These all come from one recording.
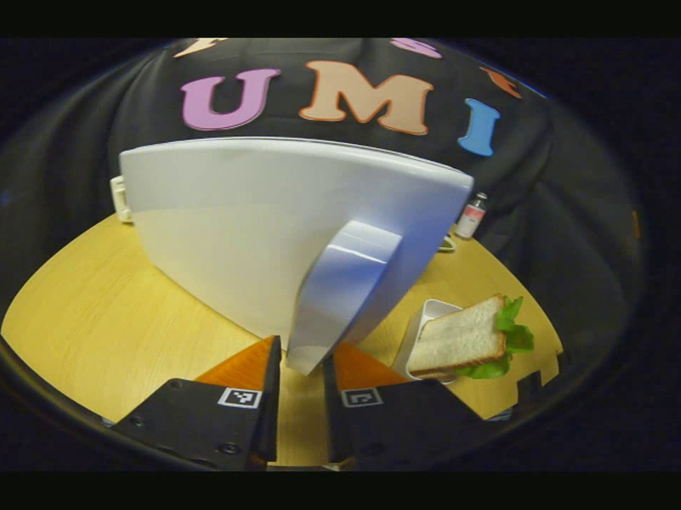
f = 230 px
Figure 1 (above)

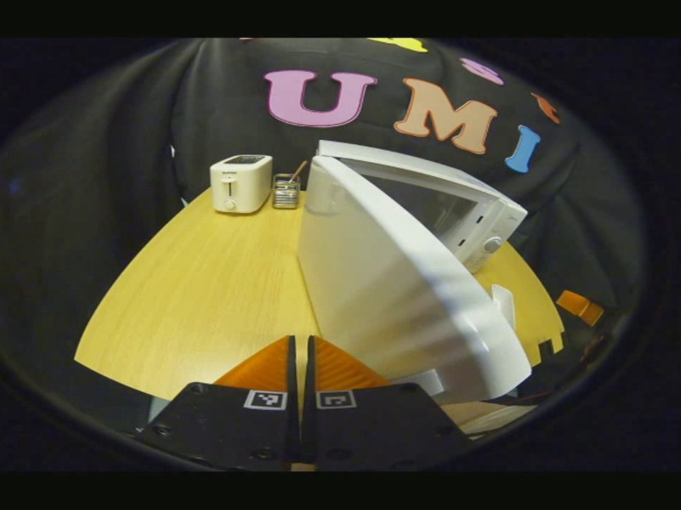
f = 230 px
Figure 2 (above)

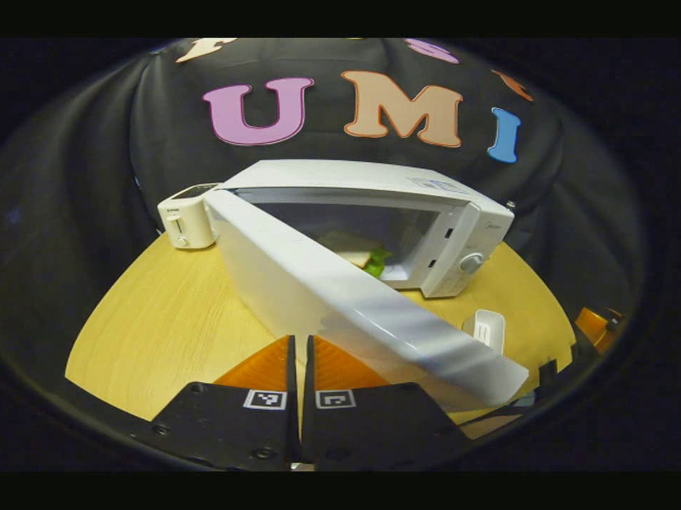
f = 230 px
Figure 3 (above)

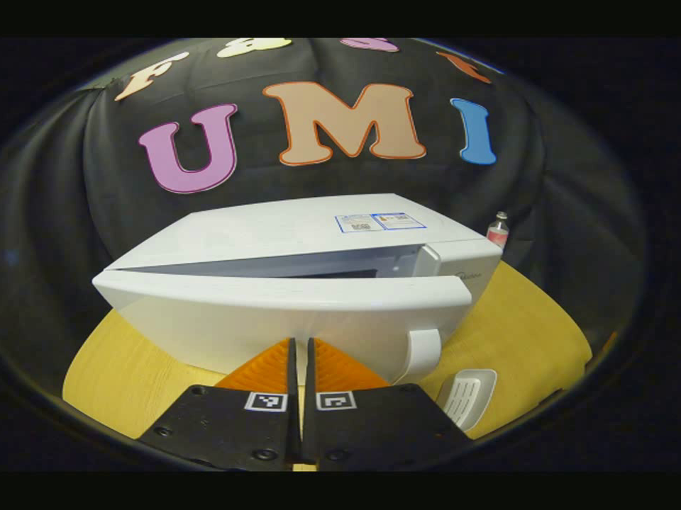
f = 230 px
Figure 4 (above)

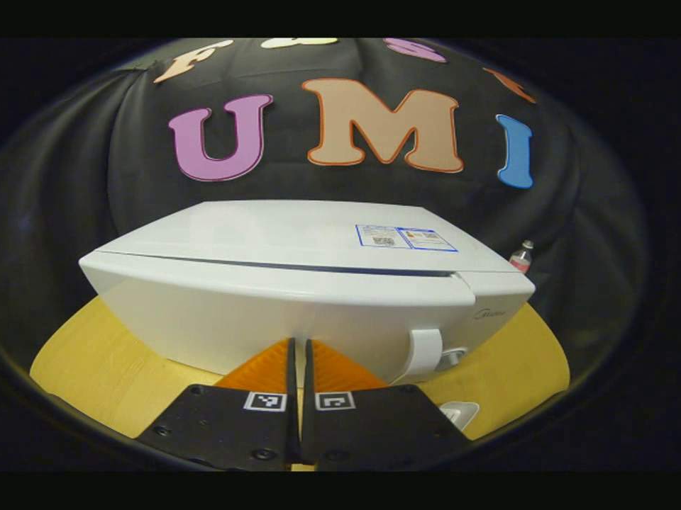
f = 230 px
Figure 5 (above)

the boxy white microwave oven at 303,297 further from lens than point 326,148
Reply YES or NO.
NO
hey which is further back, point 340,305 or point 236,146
point 236,146
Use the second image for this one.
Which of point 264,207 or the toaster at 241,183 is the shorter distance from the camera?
toaster at 241,183
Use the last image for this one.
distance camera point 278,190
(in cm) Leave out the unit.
47.2
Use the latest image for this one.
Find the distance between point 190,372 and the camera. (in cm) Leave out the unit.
24.5
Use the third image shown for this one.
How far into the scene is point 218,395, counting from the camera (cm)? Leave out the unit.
6.2
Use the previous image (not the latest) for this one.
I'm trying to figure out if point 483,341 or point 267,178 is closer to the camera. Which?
point 483,341
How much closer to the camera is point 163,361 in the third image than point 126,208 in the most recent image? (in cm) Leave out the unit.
23.7
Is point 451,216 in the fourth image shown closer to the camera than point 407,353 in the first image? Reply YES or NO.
NO
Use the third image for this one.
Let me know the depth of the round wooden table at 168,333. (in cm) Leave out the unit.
28.1
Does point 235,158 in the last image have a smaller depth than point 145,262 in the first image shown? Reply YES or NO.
NO
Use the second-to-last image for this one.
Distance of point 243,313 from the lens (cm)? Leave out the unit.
12.5
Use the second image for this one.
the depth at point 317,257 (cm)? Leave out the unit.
29.2
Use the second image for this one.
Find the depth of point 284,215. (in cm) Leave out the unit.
58.4
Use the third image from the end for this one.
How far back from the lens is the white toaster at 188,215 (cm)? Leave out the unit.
42.8
